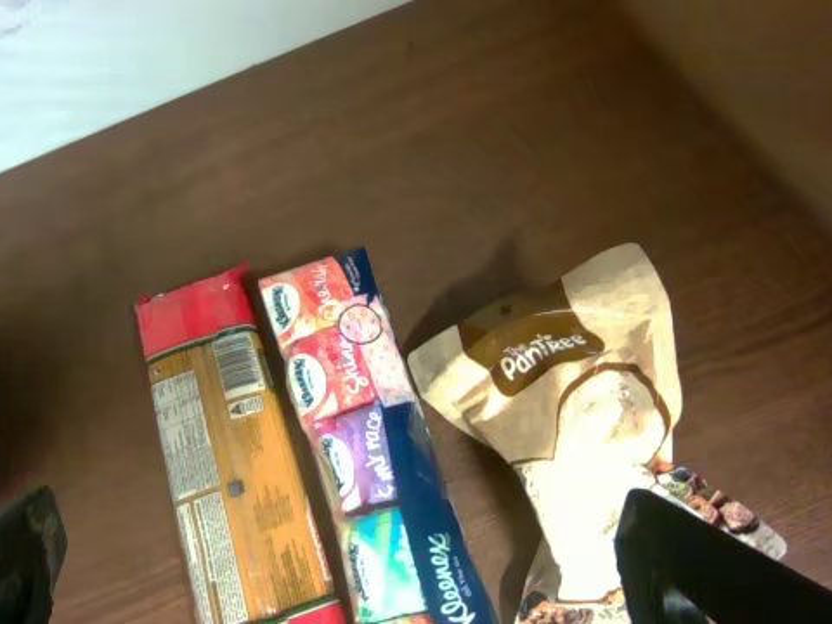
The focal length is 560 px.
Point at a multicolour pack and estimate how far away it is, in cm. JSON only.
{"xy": [413, 579], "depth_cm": 27.9}
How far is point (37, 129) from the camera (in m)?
0.511
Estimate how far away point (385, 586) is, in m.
0.281
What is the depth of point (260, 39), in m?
0.516
